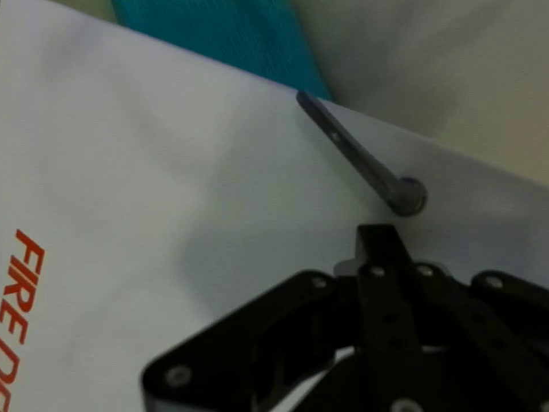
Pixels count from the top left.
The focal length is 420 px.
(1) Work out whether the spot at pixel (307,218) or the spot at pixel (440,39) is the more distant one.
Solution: Of the spot at pixel (307,218) and the spot at pixel (440,39), the one with the larger depth is the spot at pixel (440,39).
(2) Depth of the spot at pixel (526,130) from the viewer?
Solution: The spot at pixel (526,130) appears at a camera distance of 38.8 cm.
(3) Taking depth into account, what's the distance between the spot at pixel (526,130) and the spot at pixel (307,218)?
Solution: The distance of the spot at pixel (526,130) from the spot at pixel (307,218) is about 31.5 cm.
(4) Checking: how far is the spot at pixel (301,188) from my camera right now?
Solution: The distance from the camera to the spot at pixel (301,188) comes out to 18.2 cm.
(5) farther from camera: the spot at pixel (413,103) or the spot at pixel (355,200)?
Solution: Of the pair the spot at pixel (413,103) and the spot at pixel (355,200), the one farther out is the spot at pixel (413,103).
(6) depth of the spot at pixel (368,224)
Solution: In this image, the depth of the spot at pixel (368,224) is roughly 16.9 cm.
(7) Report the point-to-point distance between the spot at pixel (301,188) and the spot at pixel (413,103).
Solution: Measured point to point, the spot at pixel (301,188) and the spot at pixel (413,103) are 32.2 cm apart.
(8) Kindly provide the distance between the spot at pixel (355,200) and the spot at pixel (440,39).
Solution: Going straight from the spot at pixel (355,200) to the spot at pixel (440,39) covers 33.3 cm.
